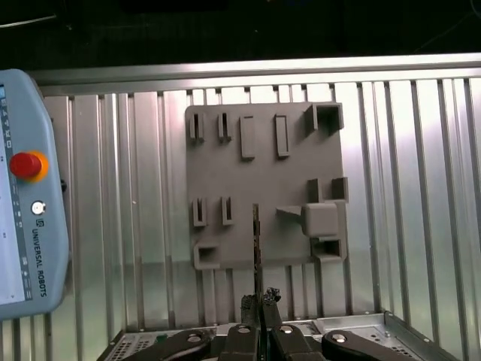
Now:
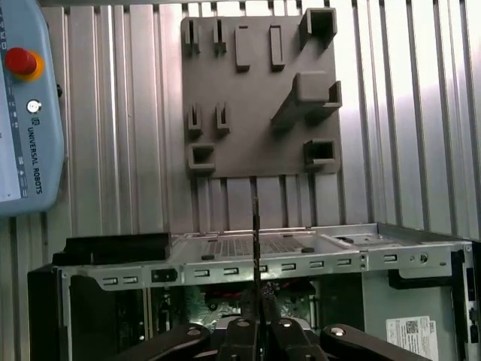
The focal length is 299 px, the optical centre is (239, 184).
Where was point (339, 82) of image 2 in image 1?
[345, 178]
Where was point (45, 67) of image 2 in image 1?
[49, 166]
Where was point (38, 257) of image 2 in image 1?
[41, 347]
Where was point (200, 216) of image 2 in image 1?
[205, 306]
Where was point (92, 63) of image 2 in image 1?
[96, 151]
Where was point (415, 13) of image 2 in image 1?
[420, 94]
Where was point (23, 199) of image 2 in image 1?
[27, 302]
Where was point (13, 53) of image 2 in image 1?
[19, 159]
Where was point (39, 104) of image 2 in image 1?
[43, 205]
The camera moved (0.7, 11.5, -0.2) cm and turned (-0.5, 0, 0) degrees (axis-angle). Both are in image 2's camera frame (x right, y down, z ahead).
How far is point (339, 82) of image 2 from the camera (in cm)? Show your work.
In image 1: (345, 178)
Lens distortion: small
With the camera's turn undone = (345, 178) rotated by (0.5, 0, 0) degrees = (345, 175)
Shift in y = 175 - 82 = 93 px
Pixels from centre = 175 - 184 = -9 px
Depth = (focal length × move down - pixels from centre × move ahead) / shift = (299 × 11.5 - (-9) × (-0.2)) / 93 = (3438.5 - 1.8) / 93 = 3436.7 / 93 = 37.0 cm
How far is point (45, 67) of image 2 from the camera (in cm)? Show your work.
In image 1: (49, 166)
Lens distortion: small
With the camera's turn undone = (49, 166) rotated by (0.5, 0, 0) degrees = (49, 163)
Shift in y = 163 - 67 = 96 px
Pixels from centre = 163 - 184 = -21 px
Depth = (focal length × move down - pixels from centre × move ahead) / shift = (299 × 11.5 - (-21) × (-0.2)) / 96 = (3438.5 - 4.2) / 96 = 3434.3 / 96 = 35.8 cm
